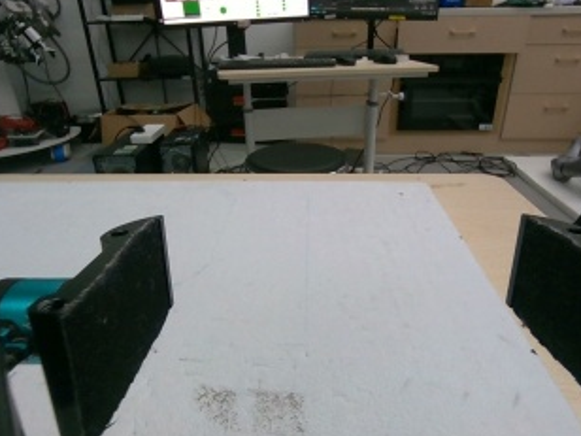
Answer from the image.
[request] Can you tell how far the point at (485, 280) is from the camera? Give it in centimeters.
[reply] The estimated depth of the point at (485, 280) from the camera is 27.2 centimeters.
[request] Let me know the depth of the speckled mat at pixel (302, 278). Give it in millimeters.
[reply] From where the picture was taken, the speckled mat at pixel (302, 278) is about 280 millimeters away.
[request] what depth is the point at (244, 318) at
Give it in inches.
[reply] The point at (244, 318) appears at a camera distance of 9.6 inches.
